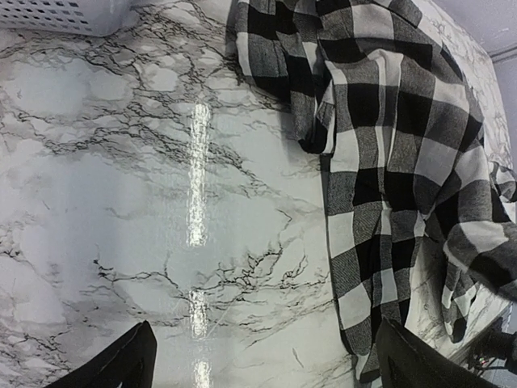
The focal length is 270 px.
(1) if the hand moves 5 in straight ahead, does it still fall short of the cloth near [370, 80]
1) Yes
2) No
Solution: 1
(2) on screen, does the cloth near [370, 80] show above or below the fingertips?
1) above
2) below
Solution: 1
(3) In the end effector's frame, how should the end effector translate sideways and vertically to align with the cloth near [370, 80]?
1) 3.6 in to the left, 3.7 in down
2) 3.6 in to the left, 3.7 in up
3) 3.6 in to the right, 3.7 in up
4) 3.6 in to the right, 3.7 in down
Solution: 3
